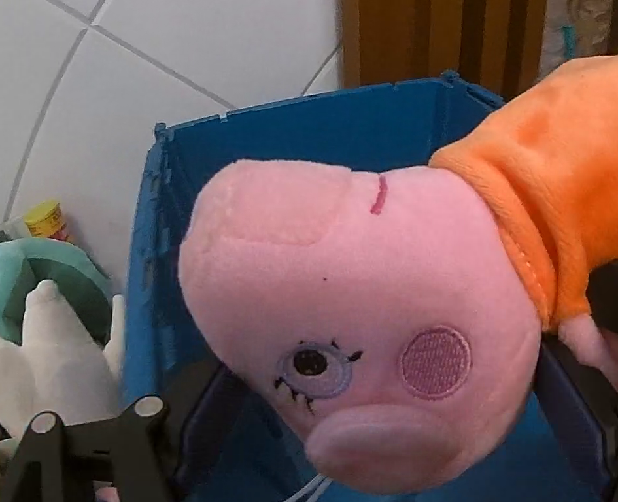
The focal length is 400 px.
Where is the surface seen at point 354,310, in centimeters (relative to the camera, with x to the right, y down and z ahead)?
(0.9, 1.2, 7.8)

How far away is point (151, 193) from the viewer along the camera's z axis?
12.54 inches

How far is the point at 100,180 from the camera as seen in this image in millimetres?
640

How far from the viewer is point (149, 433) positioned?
7.3cm

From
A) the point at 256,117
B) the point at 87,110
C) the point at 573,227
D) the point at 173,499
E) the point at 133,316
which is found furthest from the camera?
the point at 87,110

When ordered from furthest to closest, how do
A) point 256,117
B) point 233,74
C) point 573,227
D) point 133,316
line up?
point 233,74
point 256,117
point 133,316
point 573,227

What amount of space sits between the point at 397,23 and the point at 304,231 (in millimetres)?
657

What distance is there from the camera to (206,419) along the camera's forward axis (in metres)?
0.084

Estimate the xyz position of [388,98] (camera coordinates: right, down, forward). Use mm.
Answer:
(101, -202, 499)

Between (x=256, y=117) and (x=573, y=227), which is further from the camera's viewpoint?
(x=256, y=117)

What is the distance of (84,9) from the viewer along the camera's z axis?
46.7 centimetres

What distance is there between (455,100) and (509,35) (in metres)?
0.405

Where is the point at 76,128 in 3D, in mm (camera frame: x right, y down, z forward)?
(-399, -189, 571)

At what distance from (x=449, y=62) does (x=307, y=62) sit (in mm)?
265

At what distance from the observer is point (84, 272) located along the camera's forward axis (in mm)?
503

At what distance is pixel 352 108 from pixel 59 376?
464 mm

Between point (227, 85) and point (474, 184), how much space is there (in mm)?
655

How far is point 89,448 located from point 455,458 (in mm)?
82

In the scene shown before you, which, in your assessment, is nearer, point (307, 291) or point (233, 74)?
point (307, 291)

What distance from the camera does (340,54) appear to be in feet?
2.327

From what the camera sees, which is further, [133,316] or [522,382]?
[133,316]

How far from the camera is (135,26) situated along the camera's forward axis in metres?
0.524

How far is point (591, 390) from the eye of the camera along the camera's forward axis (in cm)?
6.7
